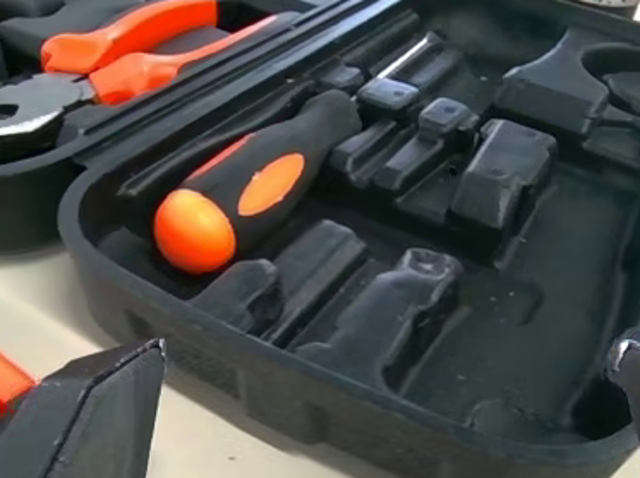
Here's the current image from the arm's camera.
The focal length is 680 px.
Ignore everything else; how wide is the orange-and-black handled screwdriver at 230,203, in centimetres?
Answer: 2.3 centimeters
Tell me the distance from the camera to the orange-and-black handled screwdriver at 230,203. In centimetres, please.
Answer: 16.6 centimeters
